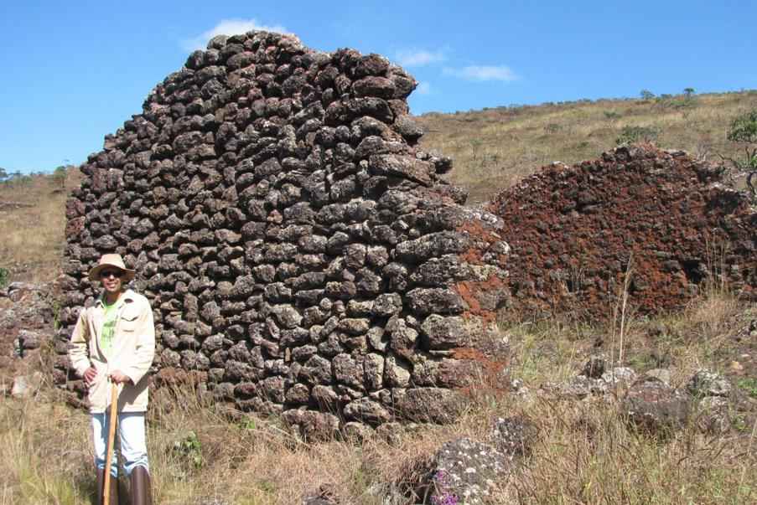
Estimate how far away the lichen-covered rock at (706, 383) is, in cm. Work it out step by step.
Opposite edges: (686, 385), (730, 385)
True size ≈ 27.5 cm
Size in pixels = 730 − 686 = 44 px
Focal length ≈ 680 px
Depth = focal length × true size / size in pixels = 680 × 27.5 / 44 = 425.0 cm
